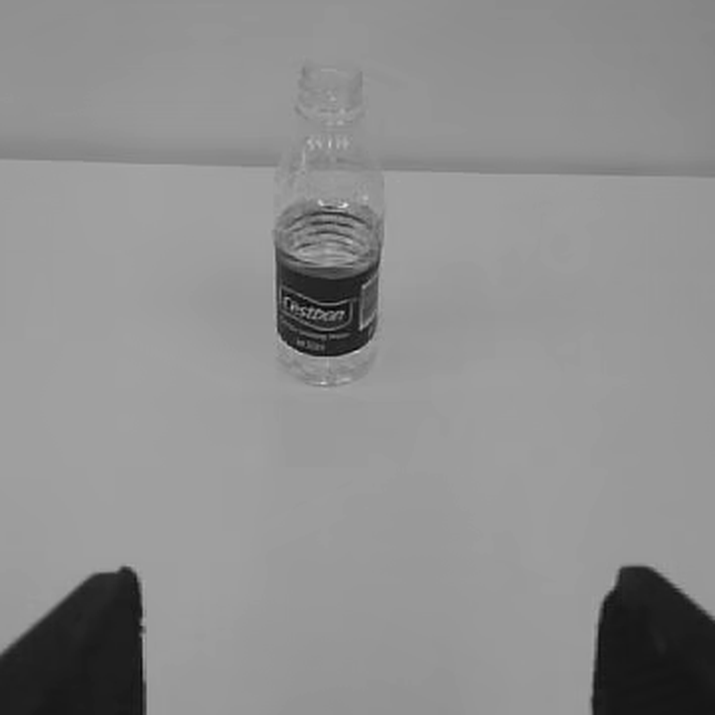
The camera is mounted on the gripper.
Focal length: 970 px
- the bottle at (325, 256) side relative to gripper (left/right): Left.
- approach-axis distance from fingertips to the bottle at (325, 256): 38.7 centimeters.
